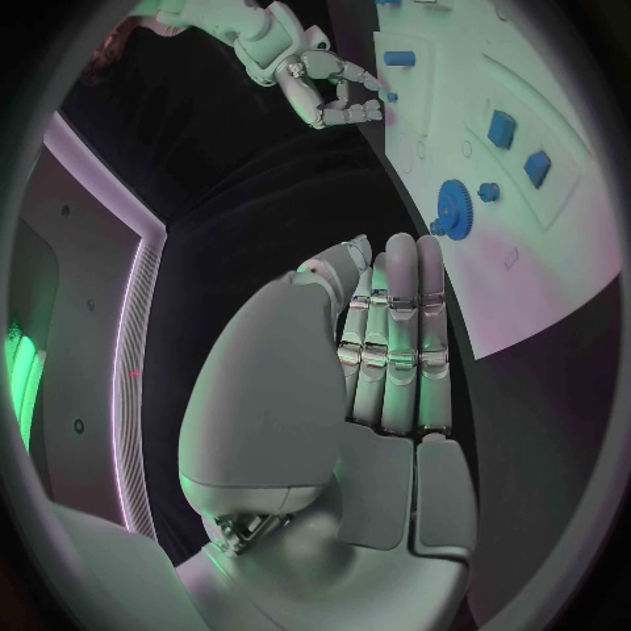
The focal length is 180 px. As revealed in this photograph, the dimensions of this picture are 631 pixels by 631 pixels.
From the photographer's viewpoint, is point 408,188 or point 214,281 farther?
point 214,281

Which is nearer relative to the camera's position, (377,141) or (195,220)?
(377,141)

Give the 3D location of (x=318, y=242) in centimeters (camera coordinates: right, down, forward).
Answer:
(0.3, -21.0, 61.9)

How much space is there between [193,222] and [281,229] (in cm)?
84.7

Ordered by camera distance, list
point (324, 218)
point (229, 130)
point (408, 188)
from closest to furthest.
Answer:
point (408, 188) → point (324, 218) → point (229, 130)

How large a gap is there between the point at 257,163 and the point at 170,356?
104.5cm

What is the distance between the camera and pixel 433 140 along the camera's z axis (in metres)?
0.168

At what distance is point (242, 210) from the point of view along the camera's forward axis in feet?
2.737

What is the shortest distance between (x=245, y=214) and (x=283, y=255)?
367 millimetres

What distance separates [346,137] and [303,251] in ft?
1.958

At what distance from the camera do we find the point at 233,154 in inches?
37.44

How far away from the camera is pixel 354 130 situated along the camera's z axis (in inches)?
29.36

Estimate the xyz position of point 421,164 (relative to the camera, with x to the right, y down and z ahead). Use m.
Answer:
(0.165, -0.194, 0.220)

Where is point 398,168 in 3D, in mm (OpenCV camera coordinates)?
(168, -244, 303)

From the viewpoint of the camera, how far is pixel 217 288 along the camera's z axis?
74.5cm

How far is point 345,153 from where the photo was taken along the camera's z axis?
0.712 m

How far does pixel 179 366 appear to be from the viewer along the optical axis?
0.723m

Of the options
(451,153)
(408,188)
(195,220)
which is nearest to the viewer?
(451,153)

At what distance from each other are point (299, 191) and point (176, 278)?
886 millimetres

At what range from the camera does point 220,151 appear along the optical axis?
0.923 metres

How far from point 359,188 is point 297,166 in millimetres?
368

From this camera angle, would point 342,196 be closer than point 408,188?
No

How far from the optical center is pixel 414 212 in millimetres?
303
